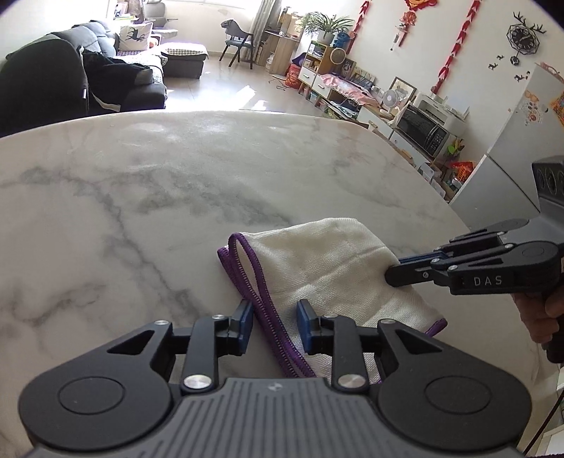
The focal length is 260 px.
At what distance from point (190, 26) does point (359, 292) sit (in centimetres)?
472.5

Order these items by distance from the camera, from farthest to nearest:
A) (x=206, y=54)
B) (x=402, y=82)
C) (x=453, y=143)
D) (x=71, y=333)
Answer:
(x=206, y=54)
(x=402, y=82)
(x=453, y=143)
(x=71, y=333)

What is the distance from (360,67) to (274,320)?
10.615 feet

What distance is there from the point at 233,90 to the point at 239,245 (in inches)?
116.21

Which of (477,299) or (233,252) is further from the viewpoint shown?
(477,299)

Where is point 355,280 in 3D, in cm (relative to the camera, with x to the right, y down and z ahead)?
(6.2, 2.9, 19.2)

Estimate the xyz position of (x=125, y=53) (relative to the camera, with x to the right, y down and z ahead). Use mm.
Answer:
(-1532, -1944, 1837)

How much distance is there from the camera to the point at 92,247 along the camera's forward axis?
16.4cm

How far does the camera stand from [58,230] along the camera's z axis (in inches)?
6.33

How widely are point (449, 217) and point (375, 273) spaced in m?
0.277

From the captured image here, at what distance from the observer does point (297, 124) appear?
0.409 m

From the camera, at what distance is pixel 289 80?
3197mm

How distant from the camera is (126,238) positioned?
0.179m

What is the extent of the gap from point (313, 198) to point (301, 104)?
3013 millimetres

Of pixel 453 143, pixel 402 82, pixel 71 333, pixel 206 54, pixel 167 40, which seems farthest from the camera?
pixel 167 40

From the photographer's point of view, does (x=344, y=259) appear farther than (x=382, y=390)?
Yes

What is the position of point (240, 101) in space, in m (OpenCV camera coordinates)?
(-0.345, -1.420, 2.366)

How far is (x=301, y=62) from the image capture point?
297.9cm

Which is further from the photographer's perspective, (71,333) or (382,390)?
(71,333)

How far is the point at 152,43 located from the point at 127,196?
10.060 ft

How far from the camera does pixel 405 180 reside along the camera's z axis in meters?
0.393

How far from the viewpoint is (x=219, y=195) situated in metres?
0.240

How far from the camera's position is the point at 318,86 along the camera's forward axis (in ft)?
8.864
